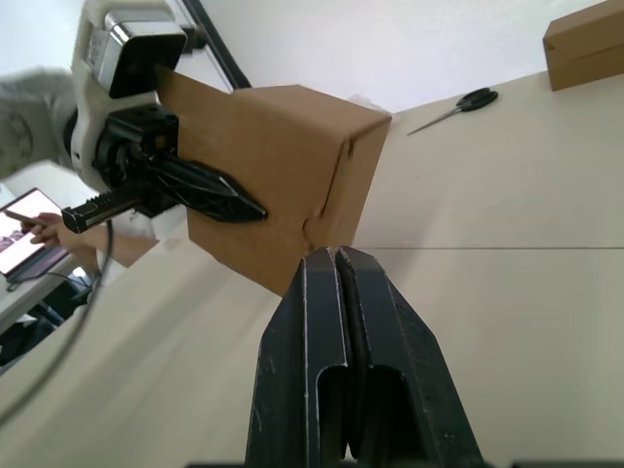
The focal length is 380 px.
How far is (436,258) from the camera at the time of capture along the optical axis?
0.317 meters

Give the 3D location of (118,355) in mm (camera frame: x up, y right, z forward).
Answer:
(-140, -221, 437)

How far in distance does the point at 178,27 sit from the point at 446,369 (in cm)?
21.0

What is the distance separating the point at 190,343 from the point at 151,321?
10.9cm

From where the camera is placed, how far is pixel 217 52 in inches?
41.08

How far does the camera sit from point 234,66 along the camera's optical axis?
1078mm

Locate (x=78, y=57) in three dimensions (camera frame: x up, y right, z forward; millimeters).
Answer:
(89, -117, 191)

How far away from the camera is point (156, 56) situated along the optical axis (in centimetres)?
19.8

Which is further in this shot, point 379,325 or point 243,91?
point 243,91

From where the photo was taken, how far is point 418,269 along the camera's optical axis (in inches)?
12.50

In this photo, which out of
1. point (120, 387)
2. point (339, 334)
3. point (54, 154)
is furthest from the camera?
point (120, 387)

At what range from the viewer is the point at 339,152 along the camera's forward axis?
0.160m

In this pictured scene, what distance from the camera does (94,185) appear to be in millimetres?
222

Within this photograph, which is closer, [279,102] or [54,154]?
[279,102]

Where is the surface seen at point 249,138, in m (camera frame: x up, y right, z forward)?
(0.044, -0.029, 0.180)

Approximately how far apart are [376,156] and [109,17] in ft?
0.469

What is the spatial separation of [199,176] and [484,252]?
220mm

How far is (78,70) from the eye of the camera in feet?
0.638

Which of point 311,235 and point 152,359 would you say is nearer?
point 311,235

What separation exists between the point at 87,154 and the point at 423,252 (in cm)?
26.0

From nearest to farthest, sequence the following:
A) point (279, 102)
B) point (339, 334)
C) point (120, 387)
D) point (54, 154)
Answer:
point (339, 334)
point (279, 102)
point (54, 154)
point (120, 387)

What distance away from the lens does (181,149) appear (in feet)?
0.683

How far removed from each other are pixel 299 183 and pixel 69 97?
166 mm
